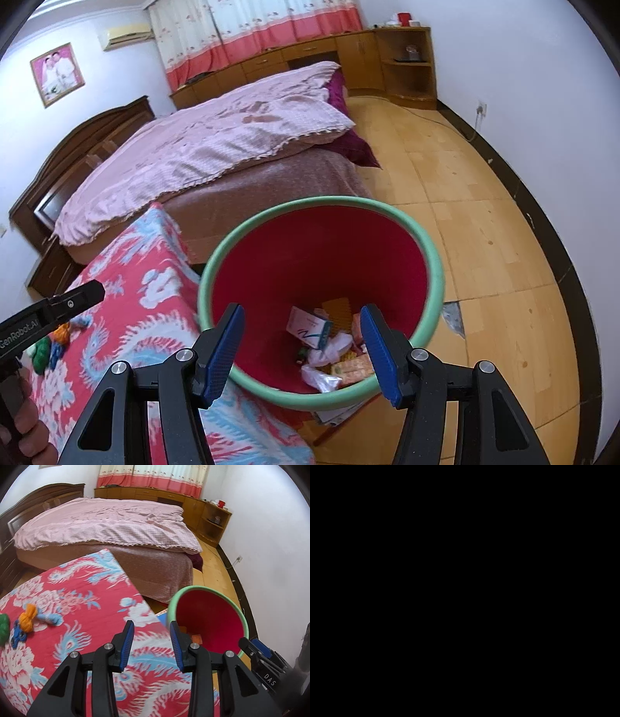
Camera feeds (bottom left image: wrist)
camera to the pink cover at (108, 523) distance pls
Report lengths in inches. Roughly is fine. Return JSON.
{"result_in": 24}
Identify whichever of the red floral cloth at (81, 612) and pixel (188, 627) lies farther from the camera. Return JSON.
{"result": "pixel (188, 627)"}
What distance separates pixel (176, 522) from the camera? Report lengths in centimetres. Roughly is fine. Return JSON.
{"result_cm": 64}
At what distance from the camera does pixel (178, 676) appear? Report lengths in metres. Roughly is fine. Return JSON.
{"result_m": 0.16}
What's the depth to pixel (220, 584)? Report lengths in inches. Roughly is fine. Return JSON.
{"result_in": 50}
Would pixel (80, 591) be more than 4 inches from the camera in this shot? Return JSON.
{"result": true}
